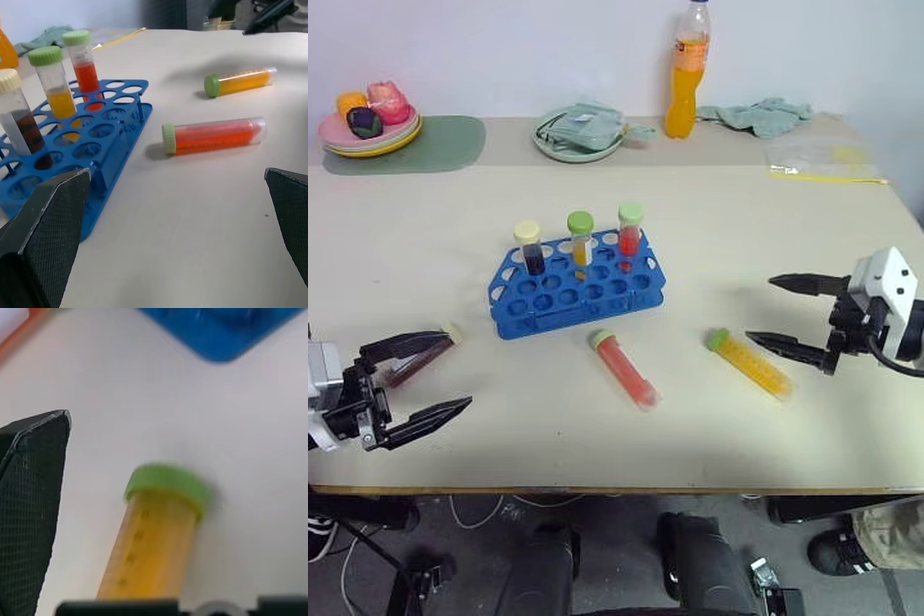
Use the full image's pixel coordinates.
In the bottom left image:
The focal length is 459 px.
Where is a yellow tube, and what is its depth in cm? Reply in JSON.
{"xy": [158, 531], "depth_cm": 17.7}
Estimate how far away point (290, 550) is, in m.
0.204
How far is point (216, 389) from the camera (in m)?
0.254
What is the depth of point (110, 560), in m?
0.177
